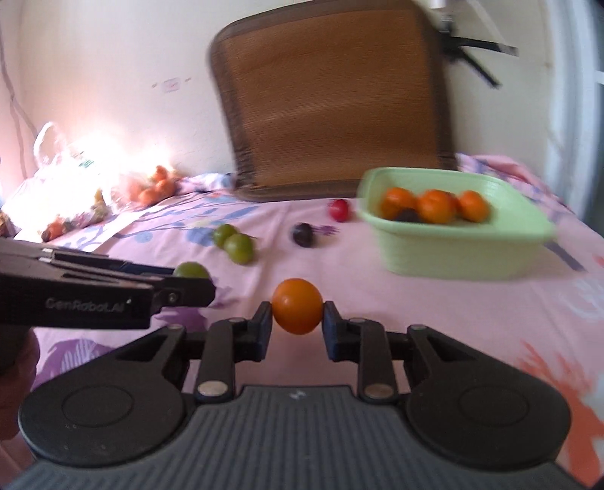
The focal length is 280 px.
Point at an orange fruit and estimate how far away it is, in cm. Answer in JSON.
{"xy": [298, 306], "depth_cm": 12.6}
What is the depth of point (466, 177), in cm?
28.5
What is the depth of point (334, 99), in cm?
39.8
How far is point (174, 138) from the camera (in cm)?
48.3
